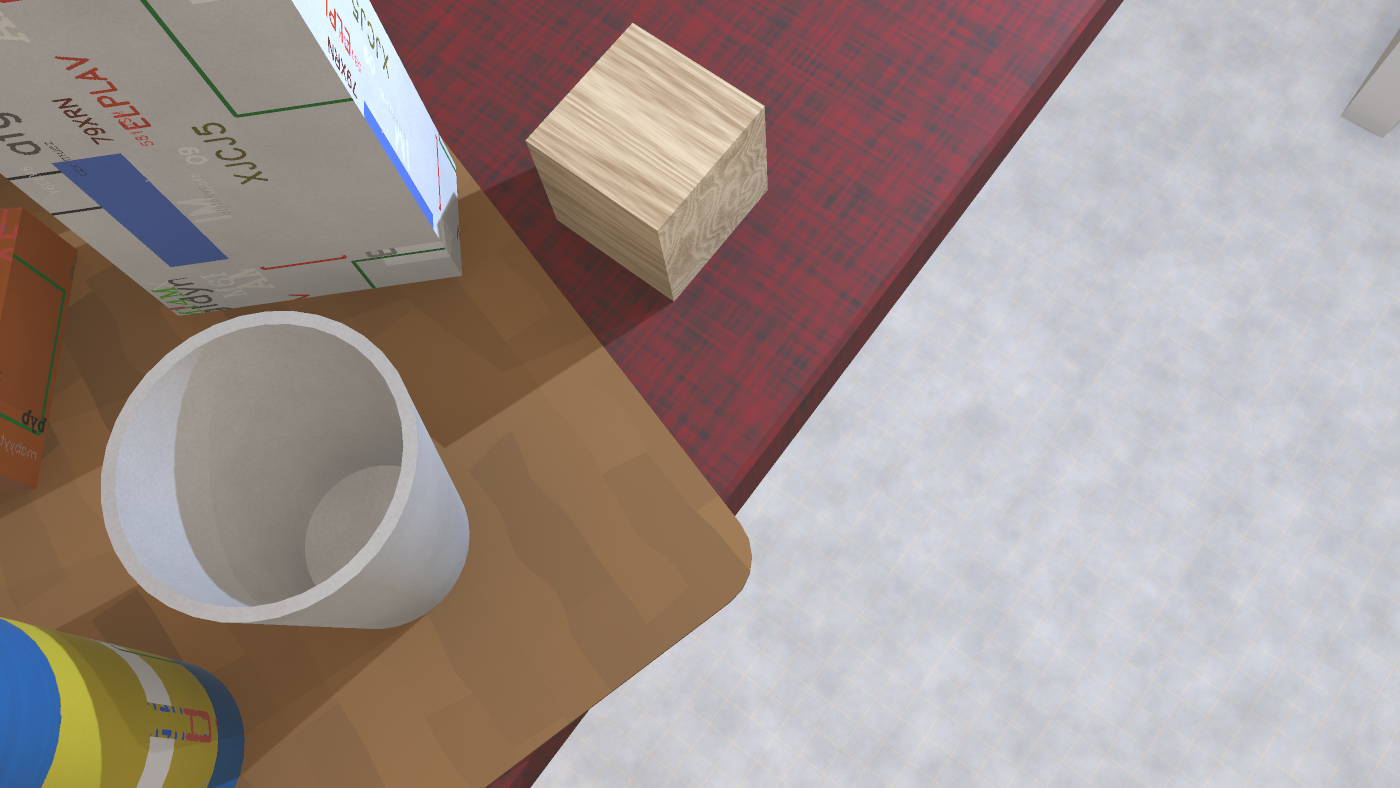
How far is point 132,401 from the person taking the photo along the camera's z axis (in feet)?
0.808

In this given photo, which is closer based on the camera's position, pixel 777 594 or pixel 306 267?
pixel 306 267

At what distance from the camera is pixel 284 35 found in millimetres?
231

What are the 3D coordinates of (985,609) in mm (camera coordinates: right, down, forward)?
(281, 212, 1170)

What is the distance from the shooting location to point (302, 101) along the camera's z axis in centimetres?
25.2

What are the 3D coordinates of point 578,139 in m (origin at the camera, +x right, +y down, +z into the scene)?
(-0.031, -0.065, 0.302)

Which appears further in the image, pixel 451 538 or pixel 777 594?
pixel 777 594

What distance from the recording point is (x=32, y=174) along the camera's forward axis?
26.5 cm

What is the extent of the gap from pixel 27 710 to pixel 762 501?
1.026 metres

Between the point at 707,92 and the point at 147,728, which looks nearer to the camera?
the point at 147,728

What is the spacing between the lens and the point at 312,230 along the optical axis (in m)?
0.304

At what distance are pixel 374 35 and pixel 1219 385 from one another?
1.132 m

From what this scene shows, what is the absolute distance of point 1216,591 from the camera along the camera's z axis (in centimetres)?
116.0

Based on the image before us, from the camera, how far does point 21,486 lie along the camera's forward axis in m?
0.323

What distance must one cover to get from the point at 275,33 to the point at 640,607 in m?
0.159

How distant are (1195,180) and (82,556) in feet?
4.090

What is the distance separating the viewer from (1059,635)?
1157 millimetres
